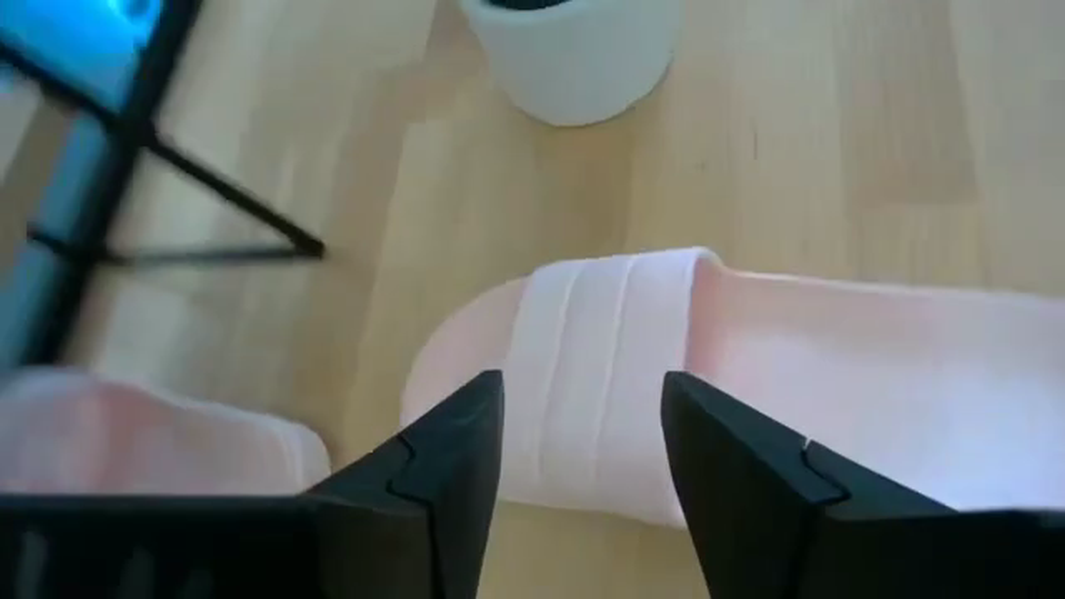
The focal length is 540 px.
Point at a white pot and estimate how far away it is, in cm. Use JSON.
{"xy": [578, 52], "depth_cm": 24.1}
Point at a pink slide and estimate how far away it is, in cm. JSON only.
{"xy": [911, 375], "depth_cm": 20.7}
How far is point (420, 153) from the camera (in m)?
0.321
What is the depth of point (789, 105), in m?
0.262
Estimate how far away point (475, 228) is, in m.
0.291
